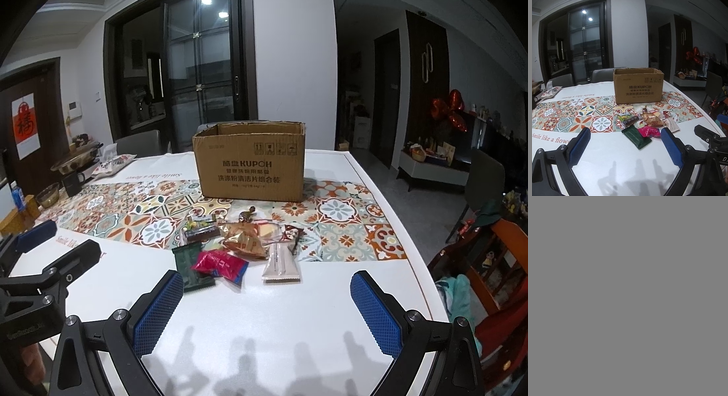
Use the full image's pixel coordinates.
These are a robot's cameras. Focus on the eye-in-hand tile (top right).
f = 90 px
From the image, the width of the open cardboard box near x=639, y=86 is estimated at 22.8 cm.
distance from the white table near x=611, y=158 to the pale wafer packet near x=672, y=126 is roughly 22.3 cm
